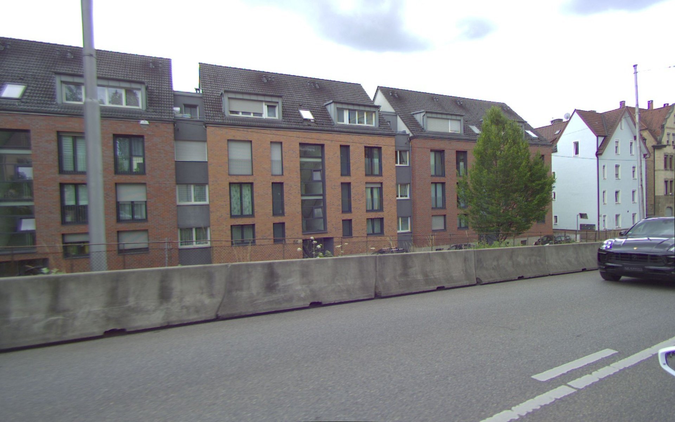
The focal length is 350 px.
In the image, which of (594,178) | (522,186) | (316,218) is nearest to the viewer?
(522,186)

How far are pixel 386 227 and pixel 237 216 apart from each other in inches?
465

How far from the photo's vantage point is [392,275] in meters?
7.25

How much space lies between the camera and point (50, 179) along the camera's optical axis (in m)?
19.1

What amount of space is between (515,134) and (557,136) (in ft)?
111

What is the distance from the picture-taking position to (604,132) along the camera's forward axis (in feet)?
132

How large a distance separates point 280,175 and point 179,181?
661 cm

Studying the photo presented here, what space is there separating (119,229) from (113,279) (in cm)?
1878

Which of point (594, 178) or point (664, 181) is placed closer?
point (594, 178)

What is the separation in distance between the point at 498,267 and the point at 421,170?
70.6ft

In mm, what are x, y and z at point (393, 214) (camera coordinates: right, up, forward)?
(4405, -69, 28617)

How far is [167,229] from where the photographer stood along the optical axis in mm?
21636

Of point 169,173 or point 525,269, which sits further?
point 169,173

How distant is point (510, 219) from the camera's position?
16049 mm

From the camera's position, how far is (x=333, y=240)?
26392 mm

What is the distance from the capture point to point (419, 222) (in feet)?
97.8

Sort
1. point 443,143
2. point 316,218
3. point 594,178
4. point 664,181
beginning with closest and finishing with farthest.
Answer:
point 316,218
point 443,143
point 594,178
point 664,181

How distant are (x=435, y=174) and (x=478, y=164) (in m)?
14.1

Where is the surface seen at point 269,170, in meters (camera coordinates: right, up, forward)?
(-4.95, 2.91, 24.30)

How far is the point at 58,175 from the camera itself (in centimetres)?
1930

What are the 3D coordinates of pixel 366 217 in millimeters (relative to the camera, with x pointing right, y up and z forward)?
(2196, -349, 28364)

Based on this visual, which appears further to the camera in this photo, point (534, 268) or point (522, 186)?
point (522, 186)

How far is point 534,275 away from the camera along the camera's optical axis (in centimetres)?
931
